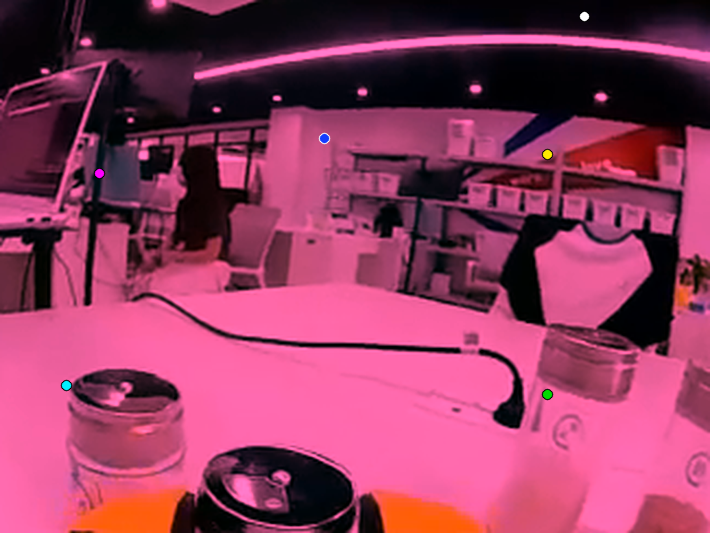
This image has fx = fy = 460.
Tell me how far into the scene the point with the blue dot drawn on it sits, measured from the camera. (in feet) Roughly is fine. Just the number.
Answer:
19
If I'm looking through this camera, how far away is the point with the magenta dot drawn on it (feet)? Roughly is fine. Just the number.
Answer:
5
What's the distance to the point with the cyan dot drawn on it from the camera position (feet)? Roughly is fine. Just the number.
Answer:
1
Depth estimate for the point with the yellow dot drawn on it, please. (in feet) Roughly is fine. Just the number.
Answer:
16
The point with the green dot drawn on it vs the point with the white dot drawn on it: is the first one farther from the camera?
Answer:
no
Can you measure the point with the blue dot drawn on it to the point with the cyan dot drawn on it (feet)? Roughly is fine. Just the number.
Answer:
19
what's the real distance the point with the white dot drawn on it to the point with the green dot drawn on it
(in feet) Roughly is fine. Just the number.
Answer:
14
